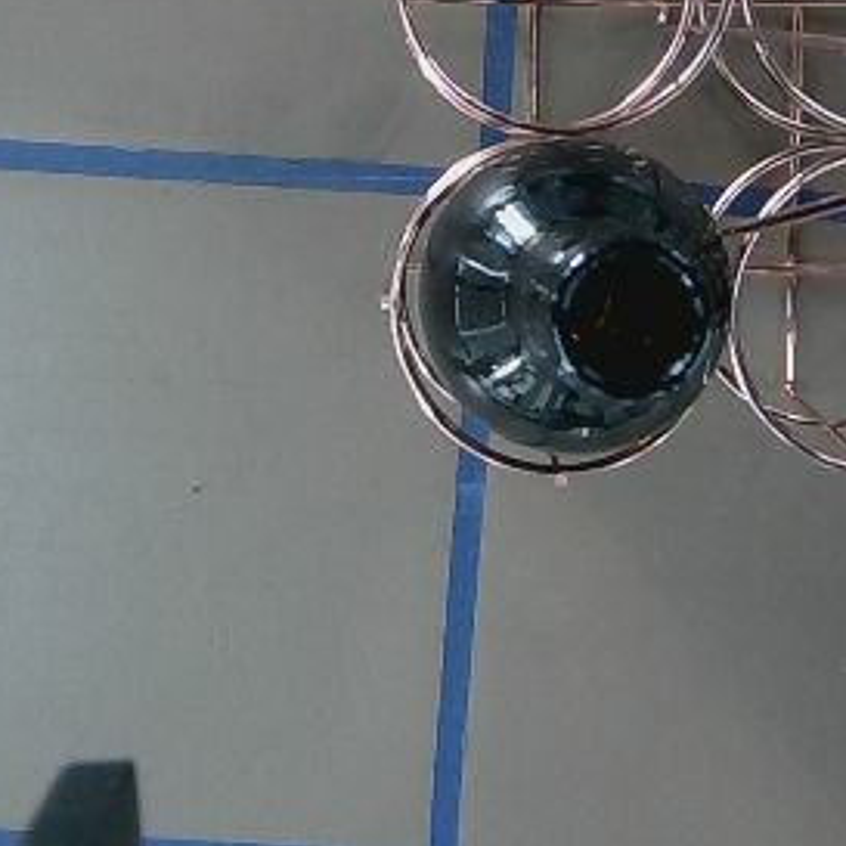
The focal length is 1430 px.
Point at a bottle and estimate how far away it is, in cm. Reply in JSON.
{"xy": [574, 271], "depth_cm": 22.6}
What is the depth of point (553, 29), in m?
0.472
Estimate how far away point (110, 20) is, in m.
0.470
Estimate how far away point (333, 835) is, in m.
0.497
